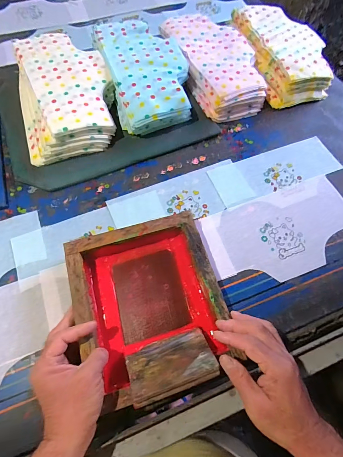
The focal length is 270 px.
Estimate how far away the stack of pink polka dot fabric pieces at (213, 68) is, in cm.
69.3
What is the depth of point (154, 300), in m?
0.396
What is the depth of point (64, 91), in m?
0.572
